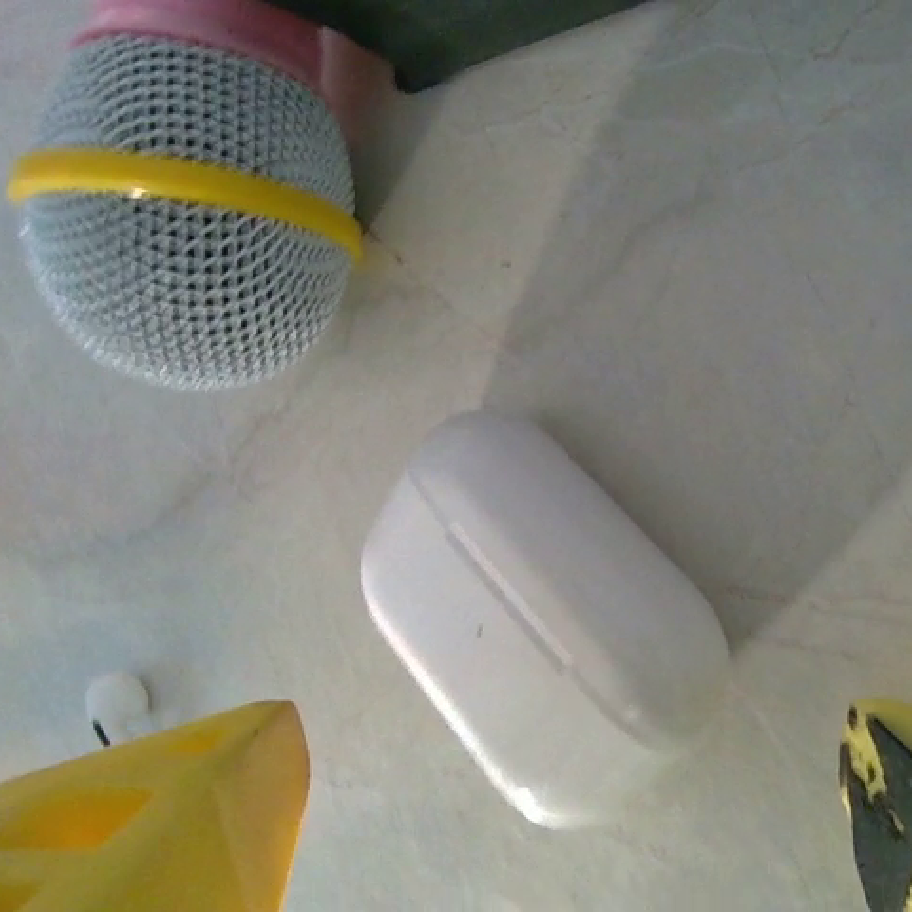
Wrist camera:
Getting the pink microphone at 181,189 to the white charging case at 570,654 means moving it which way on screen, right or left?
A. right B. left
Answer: A
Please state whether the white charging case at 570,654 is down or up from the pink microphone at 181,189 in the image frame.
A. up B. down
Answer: B
